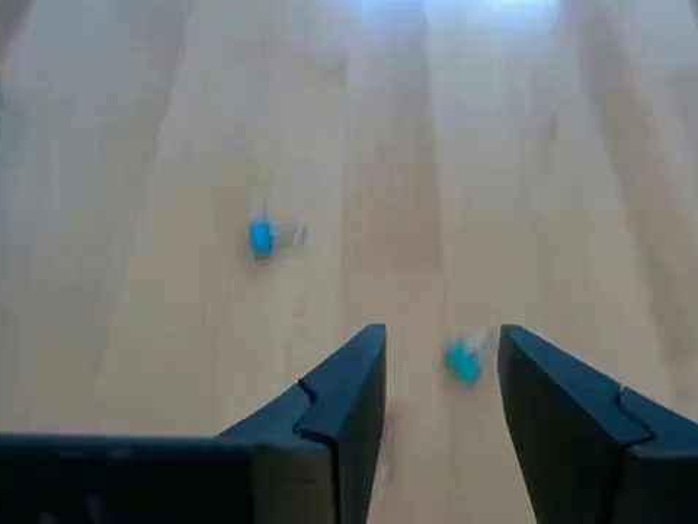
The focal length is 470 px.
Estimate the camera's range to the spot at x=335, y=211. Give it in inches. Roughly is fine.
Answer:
9
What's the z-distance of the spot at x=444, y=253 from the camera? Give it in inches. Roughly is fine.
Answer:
9
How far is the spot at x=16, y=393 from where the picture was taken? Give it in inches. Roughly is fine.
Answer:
8
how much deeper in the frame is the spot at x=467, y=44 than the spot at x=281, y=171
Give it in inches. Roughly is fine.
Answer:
2
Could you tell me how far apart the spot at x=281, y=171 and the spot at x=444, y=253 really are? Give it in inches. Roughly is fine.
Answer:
4
